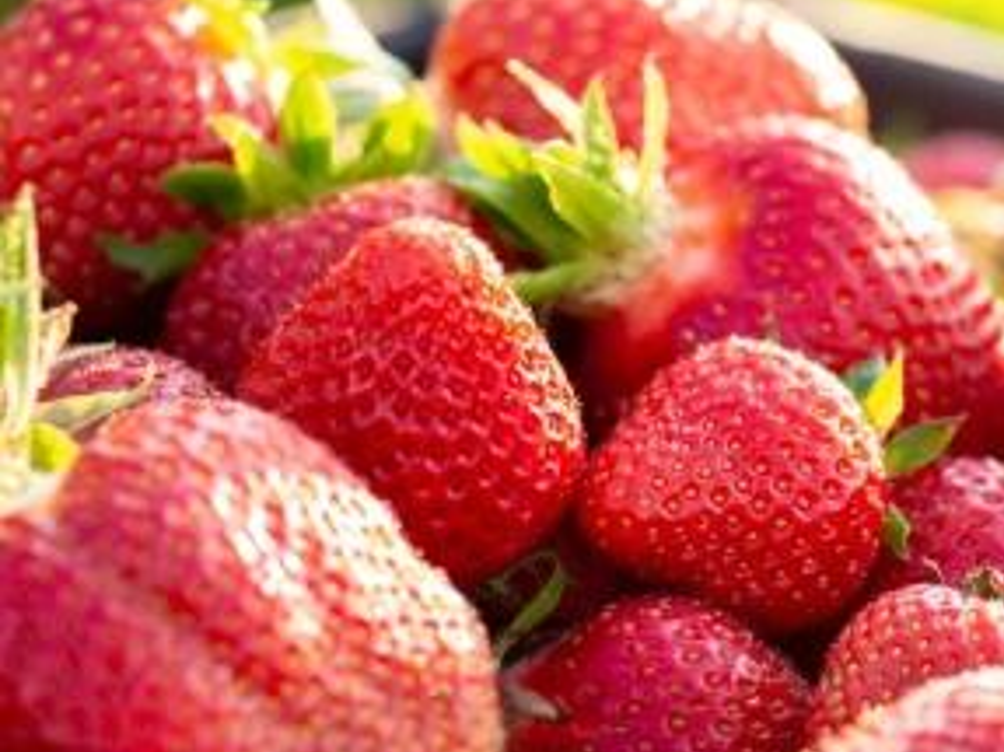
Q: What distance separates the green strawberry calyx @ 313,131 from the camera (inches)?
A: 17.1 inches
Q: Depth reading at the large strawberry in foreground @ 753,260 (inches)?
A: 16.4 inches
